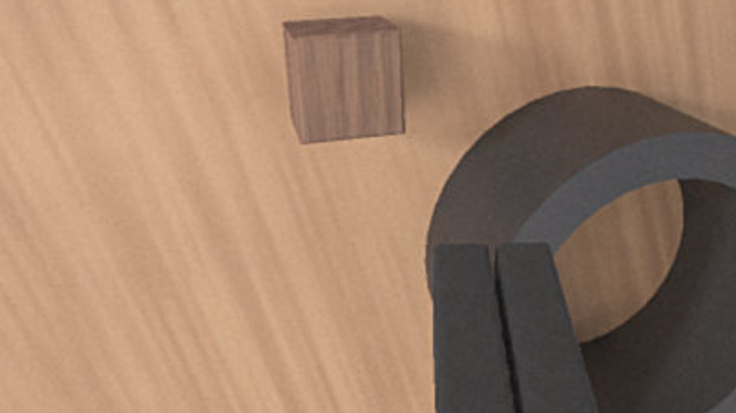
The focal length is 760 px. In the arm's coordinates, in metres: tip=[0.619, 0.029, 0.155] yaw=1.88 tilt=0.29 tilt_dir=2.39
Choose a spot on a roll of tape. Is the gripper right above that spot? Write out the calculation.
Roll of tape: at (713, 280)
Where the gripper would land: (356, 111)
Error right in the image ≈ 0.105 m
Error up in the image ≈ -0.057 m
Image right, in the arm's axes = (cos(yaw), sin(yaw)) = (cos(1.88), sin(1.88)) = (-0.304, 0.953)
Image up, in the arm's axes = (-sin(yaw), cos(yaw)) = (-0.953, -0.304)
Move = error right × image right + error up × image up = 0.105 × (-0.304, 0.953) + (-0.057) × (-0.953, -0.304) = (0.022, 0.117) m
Goal = tip + move = (0.619, 0.029) + (0.022, 0.117) = (0.641, 0.146) m
Distance to move = √(0.022² + 0.117²) = 0.119 m
Lined up (within 0.02 m)? 0.119 ≥ 0.02, so no
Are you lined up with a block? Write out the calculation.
Block: at (344, 79)
Where the gripper would land: (356, 111)
Error right in the image ≈ -0.007 m
Error up in the image ≈ 0.015 m
Image right, in the arm's axes = (cos(yaw), sin(yaw)) = (cos(1.88), sin(1.88)) = (-0.304, 0.953)
Image up, in the arm's axes = (-sin(yaw), cos(yaw)) = (-0.953, -0.304)
Move = error right × image right + error up × image up = -0.007 × (-0.304, 0.953) + 0.015 × (-0.953, -0.304) = (-0.012, -0.011) m
Goal = tip + move = (0.619, 0.029) + (-0.012, -0.011) = (0.607, 0.018) m
Distance to move = √((-0.012)² + (-0.011)²) = 0.016 m
Lined up (within 0.02 m)? 0.016 < 0.02, so yes
